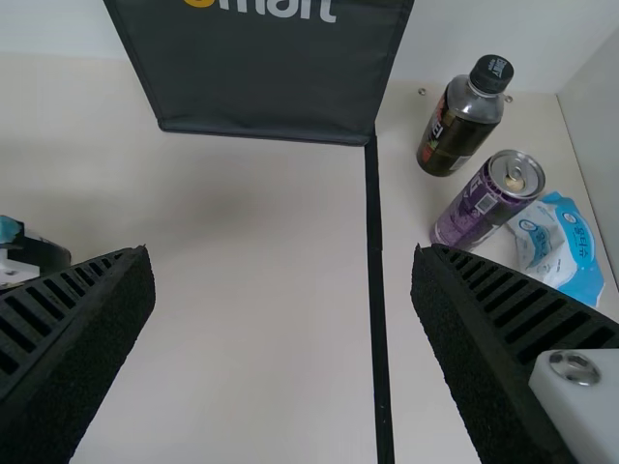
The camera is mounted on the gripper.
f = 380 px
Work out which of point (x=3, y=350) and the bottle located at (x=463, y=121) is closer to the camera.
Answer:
Point (x=3, y=350)
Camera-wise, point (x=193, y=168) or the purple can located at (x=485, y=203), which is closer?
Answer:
The purple can located at (x=485, y=203)
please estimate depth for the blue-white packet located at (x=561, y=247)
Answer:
421 millimetres
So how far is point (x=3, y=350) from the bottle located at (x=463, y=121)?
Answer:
452 millimetres
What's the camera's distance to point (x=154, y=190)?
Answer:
487 millimetres
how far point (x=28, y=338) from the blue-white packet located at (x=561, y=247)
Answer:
483 millimetres
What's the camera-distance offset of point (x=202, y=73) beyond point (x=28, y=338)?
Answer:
366 millimetres
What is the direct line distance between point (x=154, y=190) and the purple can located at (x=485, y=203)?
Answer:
390 millimetres
